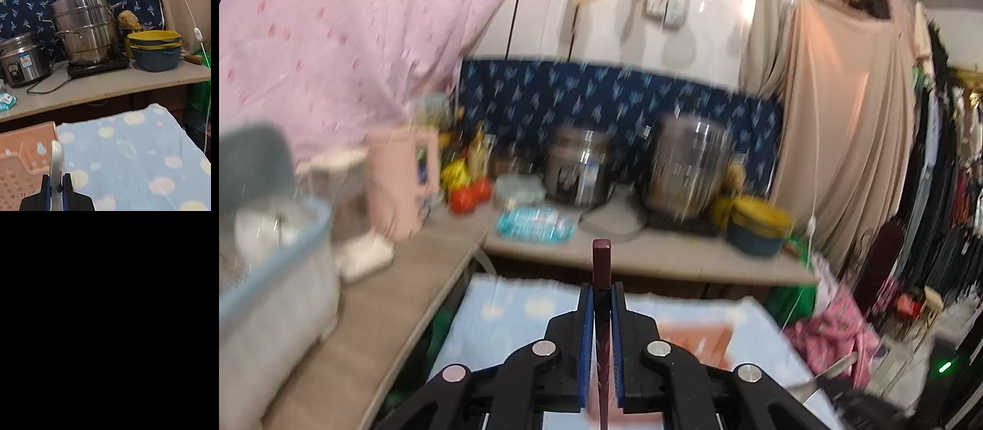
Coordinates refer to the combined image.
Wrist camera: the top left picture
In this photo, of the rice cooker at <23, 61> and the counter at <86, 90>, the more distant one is the rice cooker.
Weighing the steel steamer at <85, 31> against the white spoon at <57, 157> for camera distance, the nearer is the white spoon.
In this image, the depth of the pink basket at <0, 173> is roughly 0.23 m.
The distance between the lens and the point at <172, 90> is 0.80 m.
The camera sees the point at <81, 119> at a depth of 0.73 m.
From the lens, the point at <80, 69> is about 0.83 m away.
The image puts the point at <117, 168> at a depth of 0.37 m.
